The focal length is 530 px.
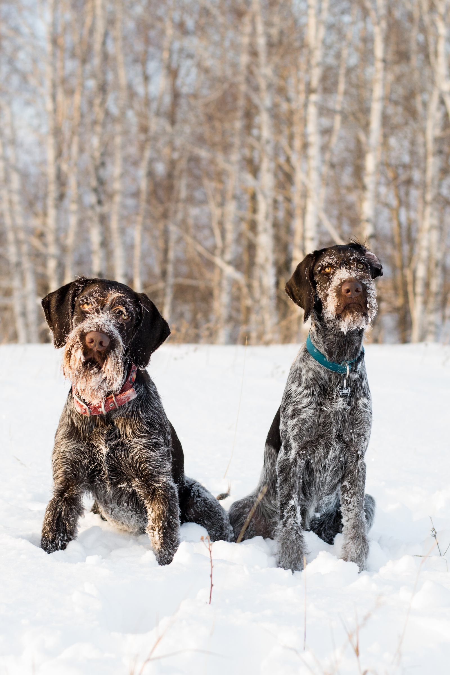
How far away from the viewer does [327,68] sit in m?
14.7

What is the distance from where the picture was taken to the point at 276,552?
3178 millimetres

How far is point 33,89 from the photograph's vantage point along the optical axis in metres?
14.6

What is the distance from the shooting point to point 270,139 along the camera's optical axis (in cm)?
1119

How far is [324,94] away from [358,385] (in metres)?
15.0

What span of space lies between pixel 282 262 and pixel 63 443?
17341 millimetres

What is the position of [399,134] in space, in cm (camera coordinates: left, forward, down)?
(-617, 1881, -718)

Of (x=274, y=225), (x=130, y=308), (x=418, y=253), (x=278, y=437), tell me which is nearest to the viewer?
(x=130, y=308)

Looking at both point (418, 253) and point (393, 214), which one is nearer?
point (418, 253)

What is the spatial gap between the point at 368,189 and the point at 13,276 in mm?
9840

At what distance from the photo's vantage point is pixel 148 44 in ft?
55.0

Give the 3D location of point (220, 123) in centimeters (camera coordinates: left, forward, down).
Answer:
(12, 1469, -591)

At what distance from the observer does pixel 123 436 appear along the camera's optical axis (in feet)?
9.44

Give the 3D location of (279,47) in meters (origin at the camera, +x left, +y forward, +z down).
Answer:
(-1.24, 12.02, -6.55)

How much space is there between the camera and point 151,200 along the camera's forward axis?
17359mm

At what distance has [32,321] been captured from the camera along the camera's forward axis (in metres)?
14.9

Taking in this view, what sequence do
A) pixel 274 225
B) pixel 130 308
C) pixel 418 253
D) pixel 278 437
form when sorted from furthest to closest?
pixel 274 225 > pixel 418 253 > pixel 278 437 > pixel 130 308

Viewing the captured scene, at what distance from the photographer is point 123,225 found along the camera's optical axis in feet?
40.2

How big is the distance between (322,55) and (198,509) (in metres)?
9.39

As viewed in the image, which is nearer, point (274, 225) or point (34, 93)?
point (34, 93)

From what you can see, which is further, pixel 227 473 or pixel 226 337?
pixel 226 337

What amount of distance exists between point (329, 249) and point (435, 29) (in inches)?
485

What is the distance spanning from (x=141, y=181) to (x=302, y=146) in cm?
497
